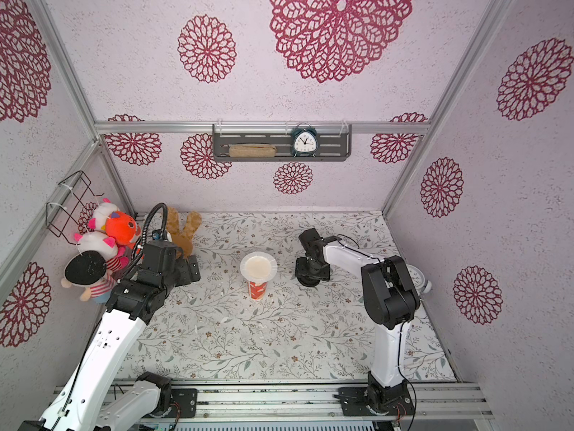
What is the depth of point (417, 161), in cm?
104.0
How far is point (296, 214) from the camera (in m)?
1.242
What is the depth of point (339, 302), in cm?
96.1
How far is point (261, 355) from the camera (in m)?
0.842
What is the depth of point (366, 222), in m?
1.211
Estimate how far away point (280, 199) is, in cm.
123.6
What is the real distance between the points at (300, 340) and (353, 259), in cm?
38.0
